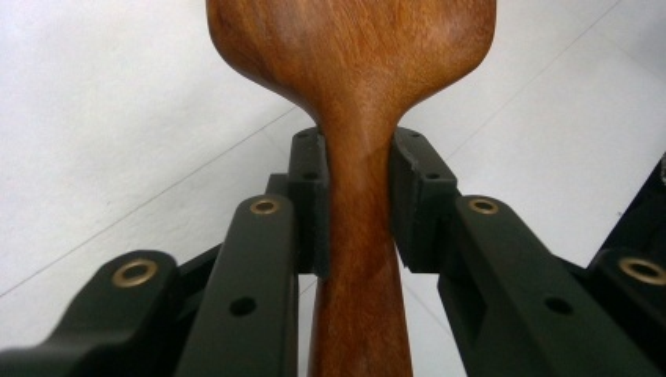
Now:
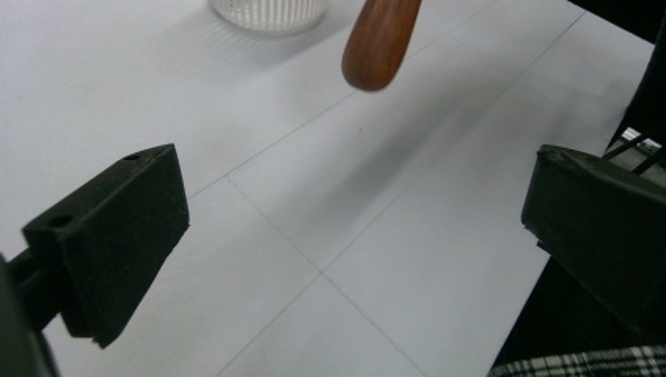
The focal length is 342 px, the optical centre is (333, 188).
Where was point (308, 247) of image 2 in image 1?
hidden
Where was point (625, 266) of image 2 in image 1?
on the gripper
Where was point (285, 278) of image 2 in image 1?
hidden
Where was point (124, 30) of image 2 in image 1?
out of view
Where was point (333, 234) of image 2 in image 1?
hidden
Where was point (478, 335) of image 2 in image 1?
hidden
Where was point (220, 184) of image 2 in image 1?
[256, 140]
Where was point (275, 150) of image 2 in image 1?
hidden
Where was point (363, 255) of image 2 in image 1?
hidden
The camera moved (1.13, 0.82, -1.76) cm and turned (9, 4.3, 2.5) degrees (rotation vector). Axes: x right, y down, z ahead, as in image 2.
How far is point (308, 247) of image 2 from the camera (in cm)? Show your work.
Match in image 1: hidden, so can't triangulate
Estimated depth: about 21.7 cm
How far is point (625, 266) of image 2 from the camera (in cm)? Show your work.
Match in image 1: it moves with the camera, so can't triangulate
Estimated depth: about 6.5 cm
